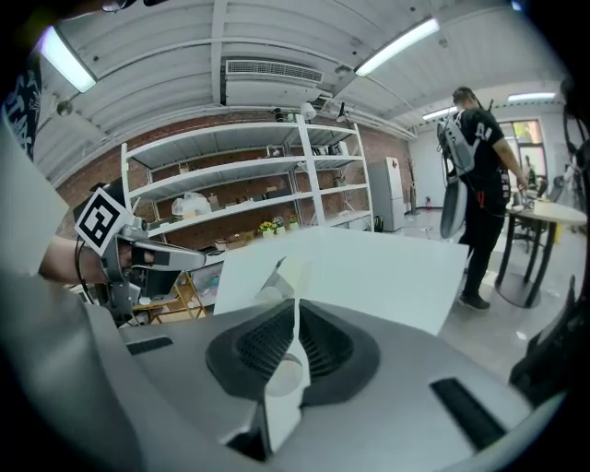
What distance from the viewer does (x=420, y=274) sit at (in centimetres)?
23.0

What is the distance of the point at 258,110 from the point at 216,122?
67.1cm

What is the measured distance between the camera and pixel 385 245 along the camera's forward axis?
0.408 meters

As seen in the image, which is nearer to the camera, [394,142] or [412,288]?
[412,288]

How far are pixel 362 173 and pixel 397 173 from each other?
2.512ft

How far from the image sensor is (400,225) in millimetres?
2675

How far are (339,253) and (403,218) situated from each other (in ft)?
10.568

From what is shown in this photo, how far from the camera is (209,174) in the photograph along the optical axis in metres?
1.215

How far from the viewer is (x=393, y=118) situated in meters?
2.611

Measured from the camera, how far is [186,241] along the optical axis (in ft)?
5.388

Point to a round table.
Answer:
(553, 213)

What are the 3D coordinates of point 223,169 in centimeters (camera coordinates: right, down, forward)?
(-71.2, -61.2, 119.4)

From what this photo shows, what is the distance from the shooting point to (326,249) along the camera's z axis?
0.498 metres

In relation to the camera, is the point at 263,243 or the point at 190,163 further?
the point at 190,163

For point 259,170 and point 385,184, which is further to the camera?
point 385,184

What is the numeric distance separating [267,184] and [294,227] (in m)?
0.783

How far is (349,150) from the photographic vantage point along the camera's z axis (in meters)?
2.652

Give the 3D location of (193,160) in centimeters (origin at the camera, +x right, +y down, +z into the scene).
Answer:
(-142.1, -97.7, 152.5)
